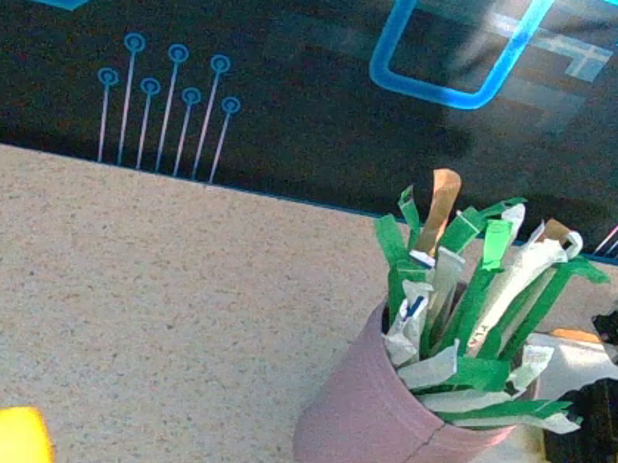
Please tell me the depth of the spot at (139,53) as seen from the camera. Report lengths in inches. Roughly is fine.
20 inches

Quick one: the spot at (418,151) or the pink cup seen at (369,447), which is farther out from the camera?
The spot at (418,151)

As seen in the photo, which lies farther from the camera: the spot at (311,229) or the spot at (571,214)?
The spot at (571,214)

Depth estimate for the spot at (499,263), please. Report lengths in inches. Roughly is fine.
12 inches

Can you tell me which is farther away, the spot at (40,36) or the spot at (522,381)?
The spot at (40,36)

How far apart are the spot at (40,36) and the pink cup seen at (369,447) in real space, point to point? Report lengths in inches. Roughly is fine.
16 inches

